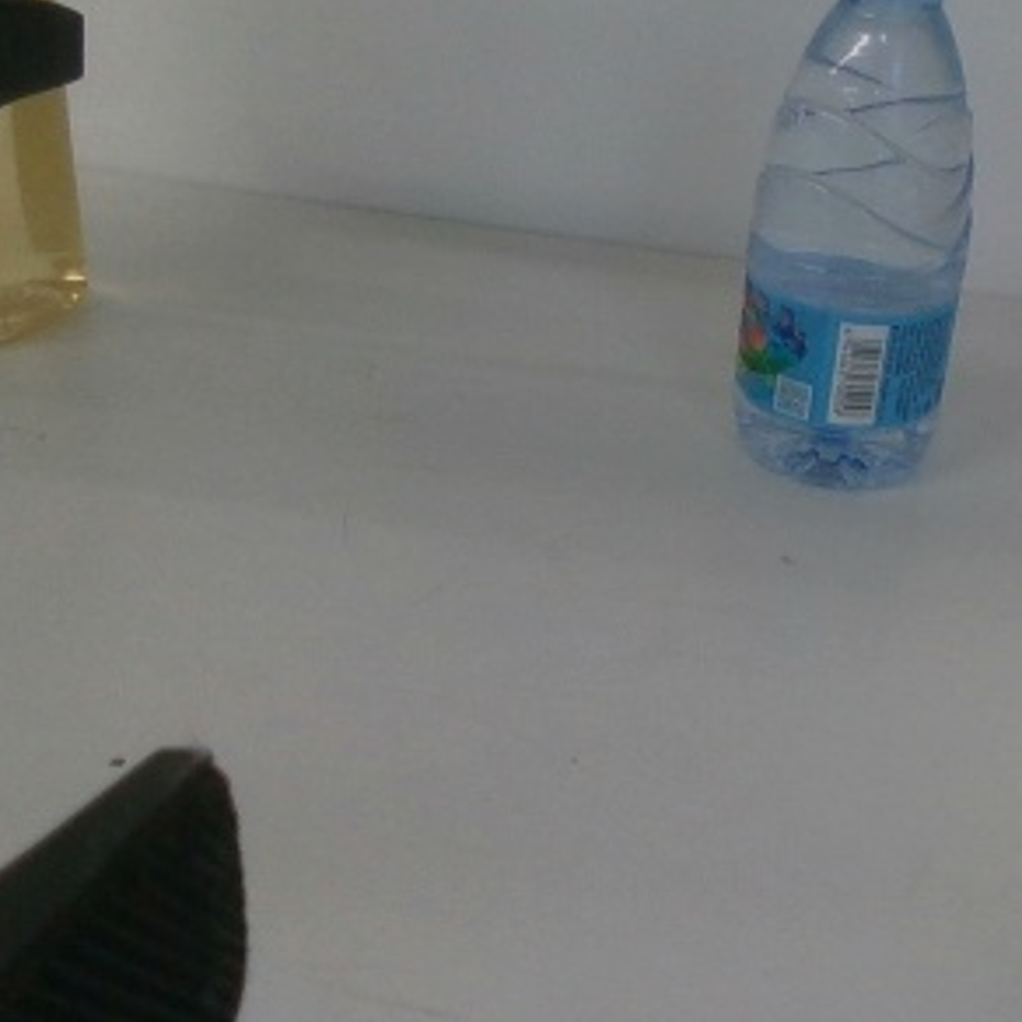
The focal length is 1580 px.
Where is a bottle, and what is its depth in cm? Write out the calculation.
Position in the image: (859, 239)
Opposite edges: (761, 183), (969, 216)
Size in the image = √((969 - 761)² + (216 - 183)²) = 211 px
Real size ≈ 6.2 cm
Distance = focal length · real size / size in the image = 1580 · 6.2 / 211 = 46.4 cm
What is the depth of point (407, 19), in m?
0.632
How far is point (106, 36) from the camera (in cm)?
65.9
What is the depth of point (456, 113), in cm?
64.8
